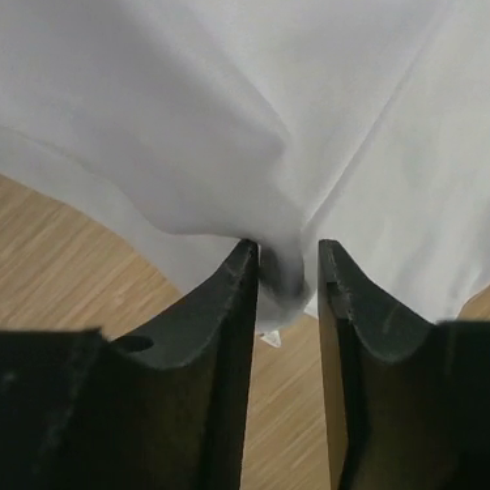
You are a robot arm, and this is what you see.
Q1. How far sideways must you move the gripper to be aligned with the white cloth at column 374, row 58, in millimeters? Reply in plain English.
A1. Measured left/right from the fingertips, the white cloth at column 374, row 58 sits 33 millimeters to the right.

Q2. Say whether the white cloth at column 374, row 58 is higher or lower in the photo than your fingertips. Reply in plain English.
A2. In the photo, the white cloth at column 374, row 58 appears higher than the fingertips.

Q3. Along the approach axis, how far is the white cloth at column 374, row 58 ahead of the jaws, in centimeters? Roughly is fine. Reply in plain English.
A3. To be level with the white cloth at column 374, row 58, the gripper must still advance 9 centimeters.

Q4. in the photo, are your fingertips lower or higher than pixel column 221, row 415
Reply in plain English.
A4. In the photo, the fingertips appear higher than pixel column 221, row 415.

